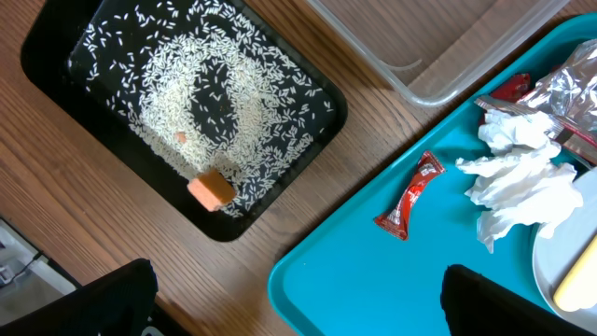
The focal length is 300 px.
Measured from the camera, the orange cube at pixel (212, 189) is 11.4 in away.
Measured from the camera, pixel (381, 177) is 11.4 in away.
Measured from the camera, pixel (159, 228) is 13.7 in away.
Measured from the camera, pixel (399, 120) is 11.4 in away.
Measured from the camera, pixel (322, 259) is 13.0 in away.
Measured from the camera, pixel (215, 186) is 11.7 in away.
